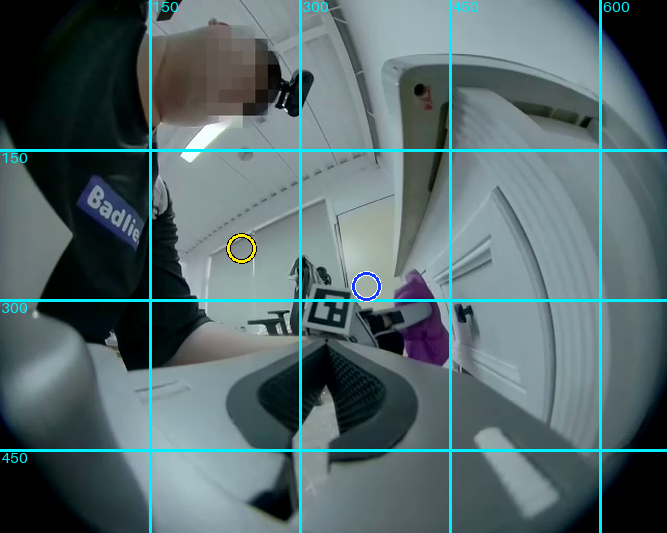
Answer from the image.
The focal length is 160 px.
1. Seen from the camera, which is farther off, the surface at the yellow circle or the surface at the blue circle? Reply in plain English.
Of the pair the surface at the yellow circle and the surface at the blue circle, the one farther out is the surface at the yellow circle.
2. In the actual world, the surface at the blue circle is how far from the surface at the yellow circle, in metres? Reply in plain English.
The real-world distance between the surface at the blue circle and the surface at the yellow circle is approximately 3.0 m.
